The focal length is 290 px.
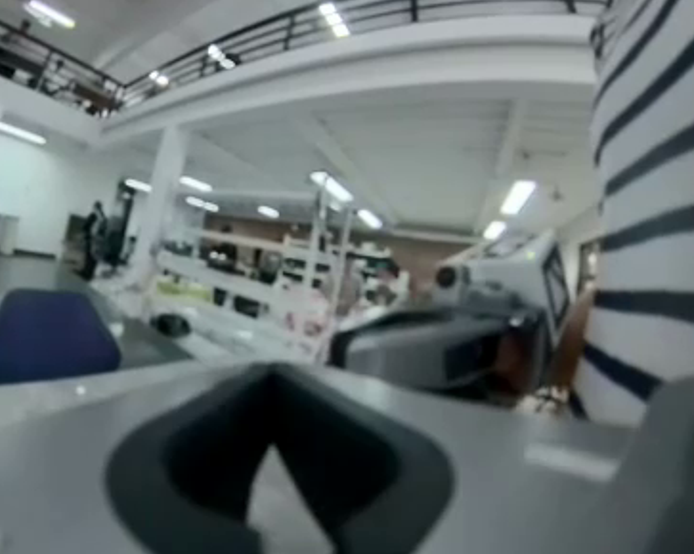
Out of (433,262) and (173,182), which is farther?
(433,262)

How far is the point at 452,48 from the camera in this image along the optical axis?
1587 mm

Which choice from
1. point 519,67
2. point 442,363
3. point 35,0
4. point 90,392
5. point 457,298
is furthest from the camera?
point 35,0

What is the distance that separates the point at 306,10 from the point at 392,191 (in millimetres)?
3172

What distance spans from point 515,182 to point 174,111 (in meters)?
3.982

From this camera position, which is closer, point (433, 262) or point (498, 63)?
point (498, 63)

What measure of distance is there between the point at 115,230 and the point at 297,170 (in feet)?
12.627

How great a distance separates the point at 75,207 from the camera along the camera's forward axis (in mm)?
3629

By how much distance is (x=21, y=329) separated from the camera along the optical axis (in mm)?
453

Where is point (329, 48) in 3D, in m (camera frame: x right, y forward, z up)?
(-0.039, 1.805, 1.730)

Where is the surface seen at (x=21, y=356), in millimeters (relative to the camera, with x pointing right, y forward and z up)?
(-779, 440, -255)

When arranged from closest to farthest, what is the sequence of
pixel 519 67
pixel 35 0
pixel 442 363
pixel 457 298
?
pixel 442 363 → pixel 457 298 → pixel 519 67 → pixel 35 0

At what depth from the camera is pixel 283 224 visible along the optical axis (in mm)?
6585

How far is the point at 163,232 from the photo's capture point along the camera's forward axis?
105.35 inches

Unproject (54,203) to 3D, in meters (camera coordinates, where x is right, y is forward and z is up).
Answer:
(-5.001, 3.243, 1.092)

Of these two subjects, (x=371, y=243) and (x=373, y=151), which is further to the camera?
(x=371, y=243)

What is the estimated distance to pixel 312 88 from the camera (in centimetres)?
194.8

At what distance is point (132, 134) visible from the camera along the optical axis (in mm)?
2869

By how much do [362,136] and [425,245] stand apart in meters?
3.866

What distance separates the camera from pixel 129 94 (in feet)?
11.663

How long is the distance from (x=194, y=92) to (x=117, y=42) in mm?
4129

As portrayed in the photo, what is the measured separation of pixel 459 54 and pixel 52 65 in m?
5.859

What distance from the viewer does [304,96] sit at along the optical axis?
1963mm
